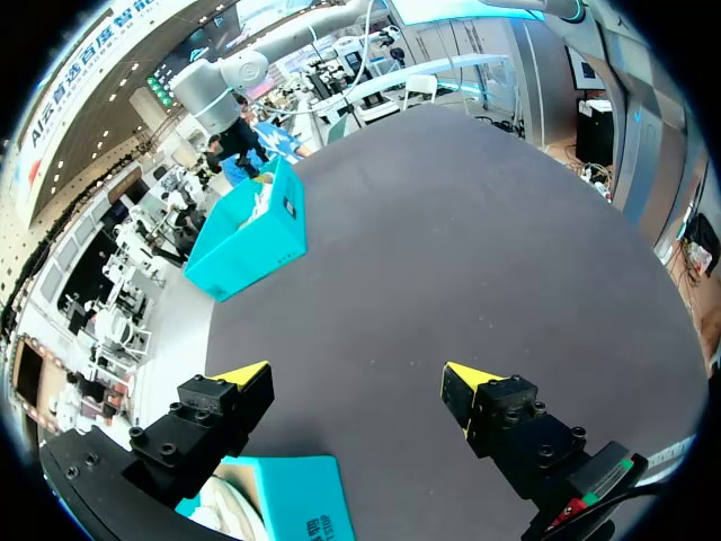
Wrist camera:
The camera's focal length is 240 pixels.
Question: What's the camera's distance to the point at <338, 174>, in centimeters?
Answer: about 70.0 centimeters

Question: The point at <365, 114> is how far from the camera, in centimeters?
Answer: about 253.0 centimeters

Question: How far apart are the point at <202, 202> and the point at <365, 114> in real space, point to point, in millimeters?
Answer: about 4348 millimeters

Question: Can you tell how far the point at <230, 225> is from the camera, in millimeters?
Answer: about 758 millimeters

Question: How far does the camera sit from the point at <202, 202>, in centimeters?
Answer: about 460.4 centimeters

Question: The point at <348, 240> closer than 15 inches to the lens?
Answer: no

